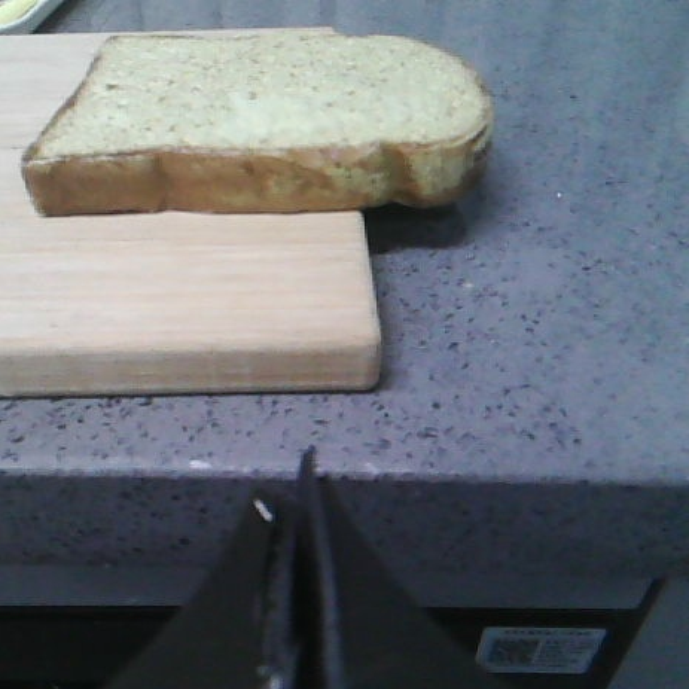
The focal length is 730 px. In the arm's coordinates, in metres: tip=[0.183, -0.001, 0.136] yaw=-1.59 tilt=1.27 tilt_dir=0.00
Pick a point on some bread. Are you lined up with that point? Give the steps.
Bread: pixel (281, 122)
Where the gripper would land if lowered vertically: (306, 643)
Error right in the image ≈ -0.002 m
Error up in the image ≈ 0.150 m
Image right, in the arm's axes = (cos(yaw), sin(yaw)) = (cos(-1.59), sin(-1.59)) = (-0.019, -1.000)
Image up, in the arm's axes = (-sin(yaw), cos(yaw)) = (1.000, -0.019)
Move = error right × image right + error up × image up = -0.002 × (-0.019, -1.000) + 0.150 × (1.000, -0.019) = (0.150, -0.001) m
New position = tip + move = (0.183, -0.001) + (0.150, -0.001) = (0.333, -0.002) m
Length of the move = √(0.150² + (-0.001)²) = 0.150 m
Lined up (within 0.02 m)? 0.150 ≥ 0.02, so no
